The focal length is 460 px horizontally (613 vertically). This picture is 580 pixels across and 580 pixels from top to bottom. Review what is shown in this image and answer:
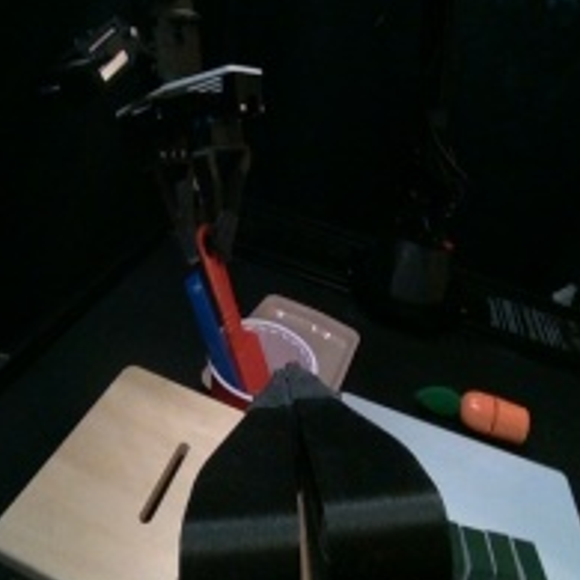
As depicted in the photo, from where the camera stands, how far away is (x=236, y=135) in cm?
35.2

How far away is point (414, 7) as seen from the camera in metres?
0.802

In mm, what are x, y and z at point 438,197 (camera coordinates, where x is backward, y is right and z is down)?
(-648, 207, -96)

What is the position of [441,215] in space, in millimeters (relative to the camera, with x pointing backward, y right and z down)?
(-660, 215, -78)

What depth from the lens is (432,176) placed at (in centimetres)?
63.9

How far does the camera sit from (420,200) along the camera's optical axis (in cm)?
66.0

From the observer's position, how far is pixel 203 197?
1.238 feet

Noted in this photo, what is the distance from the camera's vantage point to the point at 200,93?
1.056 feet

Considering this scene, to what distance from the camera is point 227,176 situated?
370 millimetres

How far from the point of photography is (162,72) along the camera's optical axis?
363 mm

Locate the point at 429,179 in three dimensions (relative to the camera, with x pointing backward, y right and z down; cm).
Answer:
(-64.3, 19.2, -11.3)

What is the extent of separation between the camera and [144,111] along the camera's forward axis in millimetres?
336
